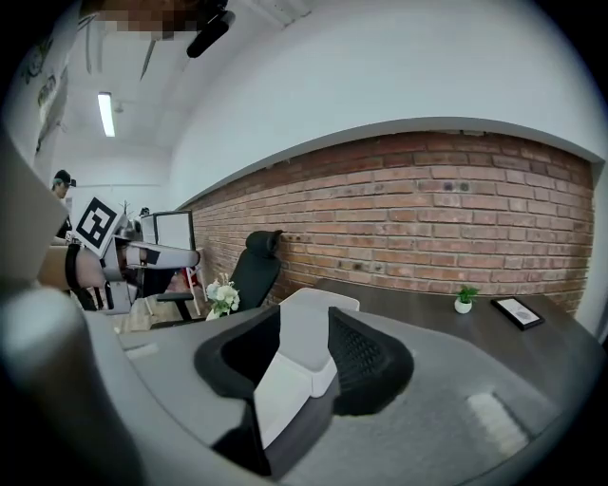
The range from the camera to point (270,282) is 24.1 in.
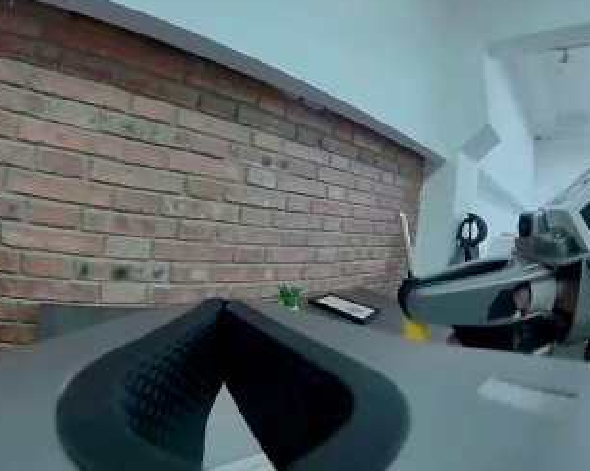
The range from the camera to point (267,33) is 24.0 in.
